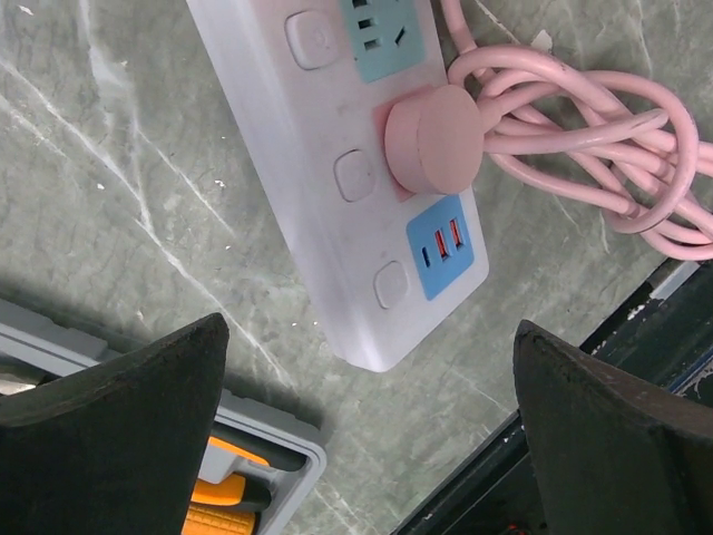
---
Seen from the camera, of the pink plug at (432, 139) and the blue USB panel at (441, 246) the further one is the blue USB panel.
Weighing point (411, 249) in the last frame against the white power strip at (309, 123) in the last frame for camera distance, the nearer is the white power strip at (309, 123) in the last frame.
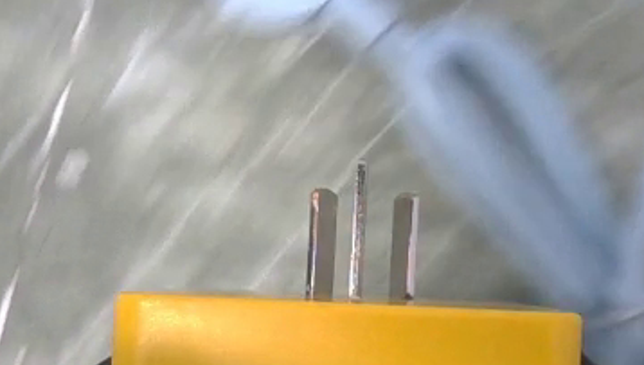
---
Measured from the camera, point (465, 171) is 22.5 centimetres away.
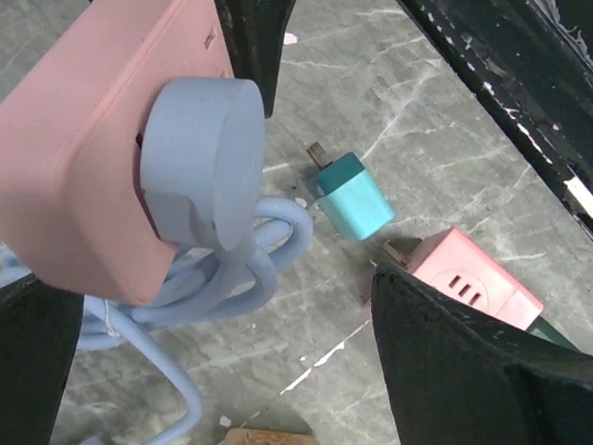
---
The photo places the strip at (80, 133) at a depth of 7.5 centimetres.
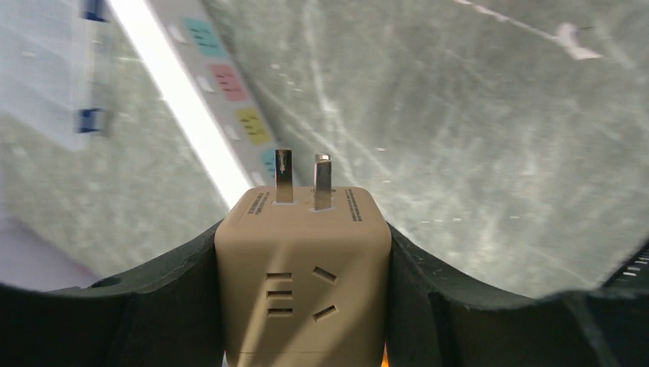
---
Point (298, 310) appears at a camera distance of 10.7 centimetres.
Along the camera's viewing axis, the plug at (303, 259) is 10.3 centimetres out.
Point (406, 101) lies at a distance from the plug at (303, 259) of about 20.3 centimetres.
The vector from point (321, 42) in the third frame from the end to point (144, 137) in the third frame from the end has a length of 5.9 centimetres.
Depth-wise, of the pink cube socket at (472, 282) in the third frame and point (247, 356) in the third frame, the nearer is the pink cube socket at (472, 282) in the third frame.
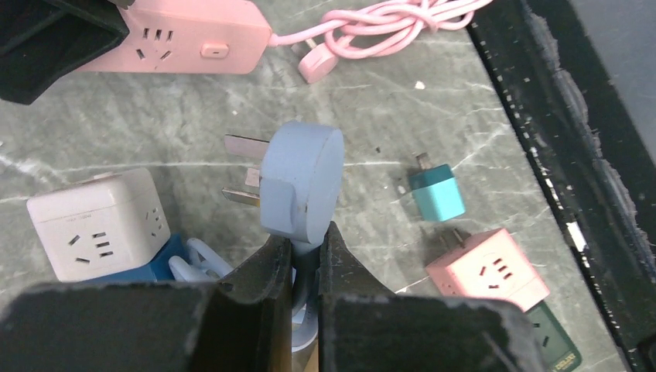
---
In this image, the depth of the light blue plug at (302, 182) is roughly 9.3 centimetres.
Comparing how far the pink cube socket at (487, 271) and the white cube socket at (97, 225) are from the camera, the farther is the pink cube socket.
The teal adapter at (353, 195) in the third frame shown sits 26.5 centimetres from the camera.
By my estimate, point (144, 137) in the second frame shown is 23.8 centimetres from the camera.
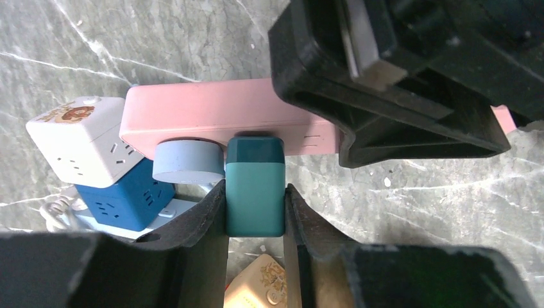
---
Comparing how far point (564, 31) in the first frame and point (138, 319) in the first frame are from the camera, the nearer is point (564, 31) in the first frame.
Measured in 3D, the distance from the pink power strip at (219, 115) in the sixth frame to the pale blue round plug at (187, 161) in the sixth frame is 2.5 centimetres.
